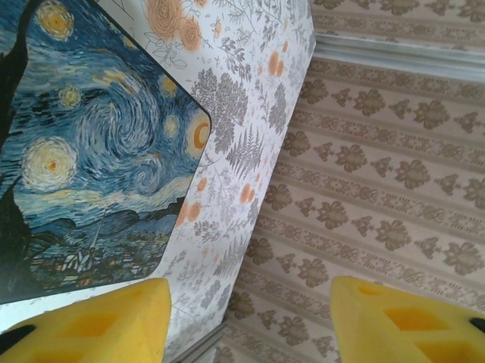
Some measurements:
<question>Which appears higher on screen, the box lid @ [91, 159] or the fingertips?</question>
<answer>the box lid @ [91, 159]</answer>
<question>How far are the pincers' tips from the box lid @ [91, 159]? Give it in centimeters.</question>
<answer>9.6</answer>
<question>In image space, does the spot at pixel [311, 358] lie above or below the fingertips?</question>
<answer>below</answer>
